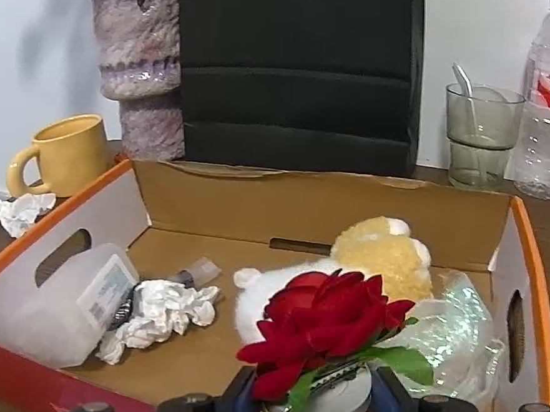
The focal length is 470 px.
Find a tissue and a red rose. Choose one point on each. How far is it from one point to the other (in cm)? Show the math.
Tissue: at (164, 306), depth: about 28.8 cm
Red rose: at (323, 318), depth: about 13.2 cm
Difference across the image: about 10.1 cm
Depth difference = 28.8 - 13.2 = 15.6 cm
Total distance = sqrt(difference across the image^2 + depth difference^2) = sqrt(10.1^2 + 15.6^2) = 18.6 cm
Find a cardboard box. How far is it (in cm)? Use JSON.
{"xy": [175, 216], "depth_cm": 40.9}
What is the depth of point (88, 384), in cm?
17.8
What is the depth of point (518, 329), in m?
0.244
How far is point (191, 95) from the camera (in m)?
0.480
